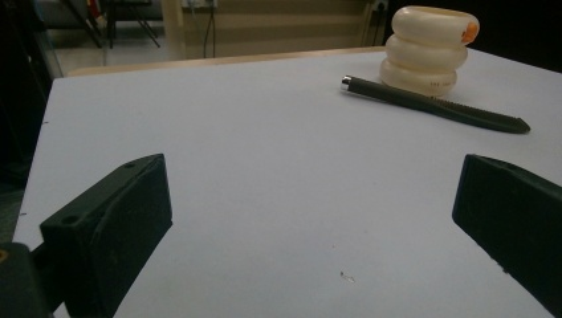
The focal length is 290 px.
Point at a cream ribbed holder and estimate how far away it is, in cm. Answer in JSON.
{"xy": [434, 29], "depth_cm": 33.9}
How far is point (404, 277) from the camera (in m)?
0.16
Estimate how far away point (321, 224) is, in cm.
18.9
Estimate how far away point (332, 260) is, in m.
0.17
